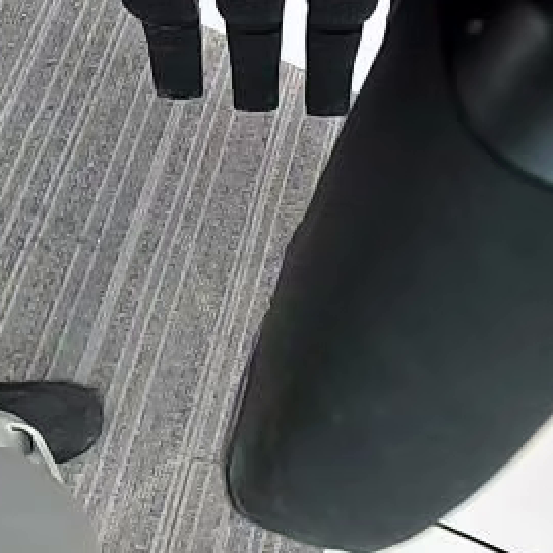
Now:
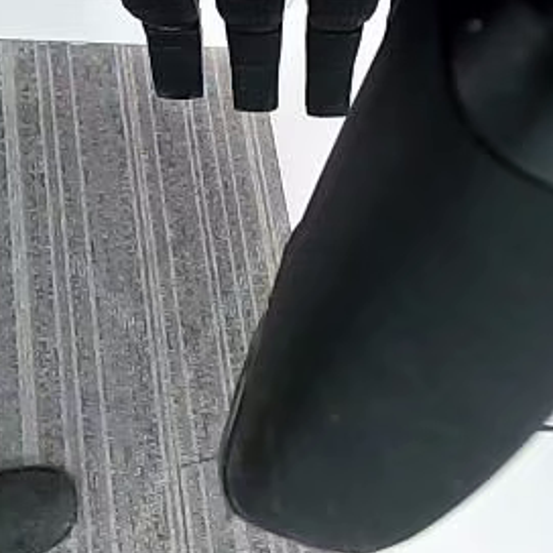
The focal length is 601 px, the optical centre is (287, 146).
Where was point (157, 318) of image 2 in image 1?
[228, 314]
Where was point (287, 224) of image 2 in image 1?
hidden
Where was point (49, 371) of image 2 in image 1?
[124, 317]
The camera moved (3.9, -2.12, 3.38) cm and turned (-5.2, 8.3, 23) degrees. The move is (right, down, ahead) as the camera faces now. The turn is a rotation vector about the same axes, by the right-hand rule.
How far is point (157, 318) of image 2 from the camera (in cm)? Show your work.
Same point in image 1: (228, 314)
Lens distortion: small
Without the rotation = (228, 314) rotated by (5.2, -8.3, -23) degrees = (203, 287)
Disparity in x = 203 - 157 = 46 px
Pixels from centre = 203 - 287 = -84 px
Depth = (focal length * move right - pixels from centre * move ahead) / disparity = (601 * 3.9 - (-84) * 3.38) / 46 = (2343.9 - (-283.92)) / 46 = 2627.82 / 46 = 57.1 cm
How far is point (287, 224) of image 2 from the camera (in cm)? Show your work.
Same point in image 1: hidden, so can't triangulate
Estimated depth ~ 64.9 cm
